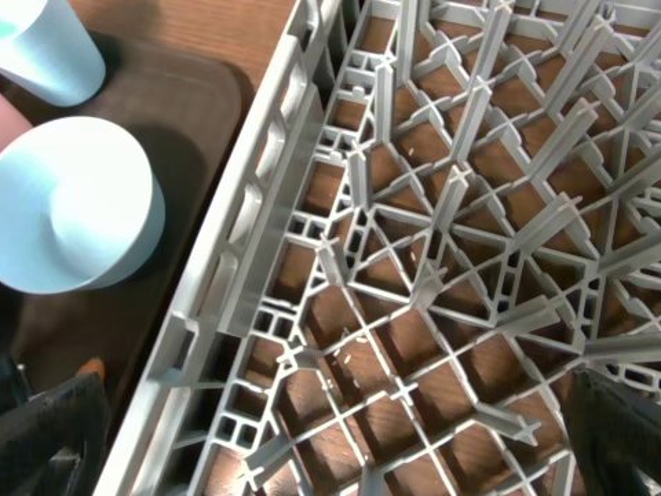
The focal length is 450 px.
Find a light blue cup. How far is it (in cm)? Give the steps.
Pixel: (69, 205)
Edge pixels: (54, 121), (78, 289)
Span in the image = √((78 - 54)² + (289 - 121)²) = 170 px
Physical span ≈ 11.3 cm
Depth = focal length · physical span / span in the image = 450 · 11.3 / 170 = 29.9 cm
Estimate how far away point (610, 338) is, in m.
0.255
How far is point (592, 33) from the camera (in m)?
0.264
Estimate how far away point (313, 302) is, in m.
0.294
